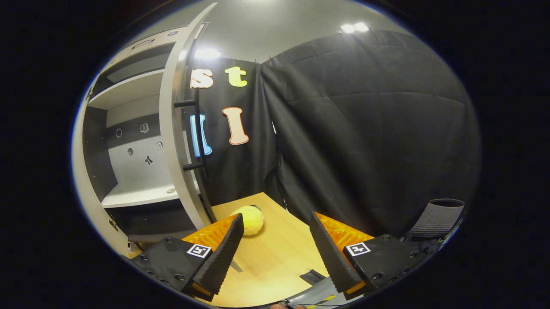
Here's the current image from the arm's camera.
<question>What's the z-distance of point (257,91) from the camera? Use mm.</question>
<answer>~1047mm</answer>
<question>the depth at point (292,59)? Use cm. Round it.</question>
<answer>~76cm</answer>
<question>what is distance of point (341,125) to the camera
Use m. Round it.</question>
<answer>~0.62m</answer>
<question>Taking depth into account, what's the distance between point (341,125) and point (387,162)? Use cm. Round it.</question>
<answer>~31cm</answer>
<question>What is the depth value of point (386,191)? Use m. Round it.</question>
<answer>~0.48m</answer>
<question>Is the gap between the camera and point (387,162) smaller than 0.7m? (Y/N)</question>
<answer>Y</answer>
